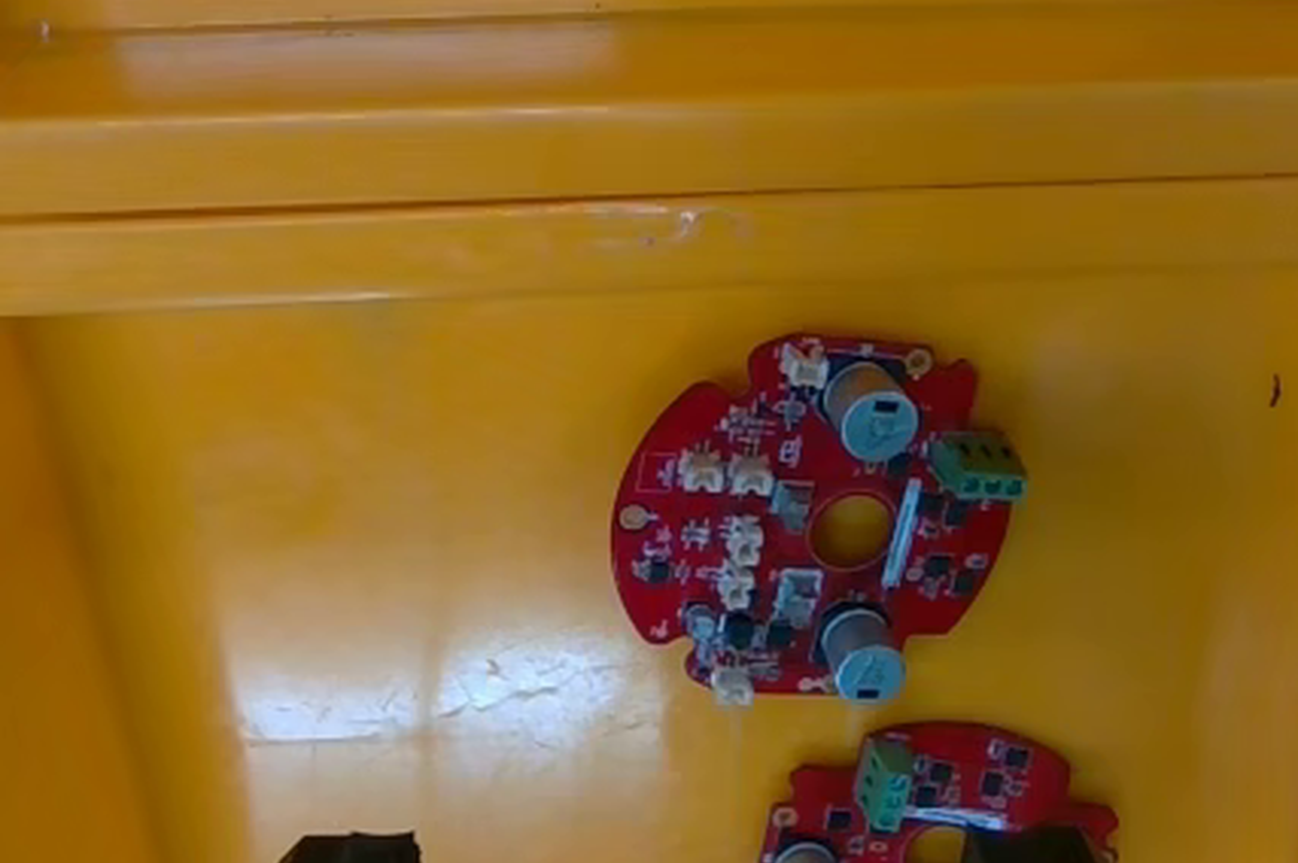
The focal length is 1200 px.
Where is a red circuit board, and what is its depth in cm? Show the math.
Location: (670, 560)
Edges: (614, 520), (1009, 506)
Apparent size = √((1009 - 614)² + (520 - 506)²) = 395 px
True size ≈ 9.0 cm
Distance from the camera = focal length × true size / apparent size = 1200 × 9.0 / 395 = 27.3 cm
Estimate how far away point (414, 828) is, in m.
0.307
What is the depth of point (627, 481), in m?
0.256
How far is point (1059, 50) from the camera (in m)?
0.202
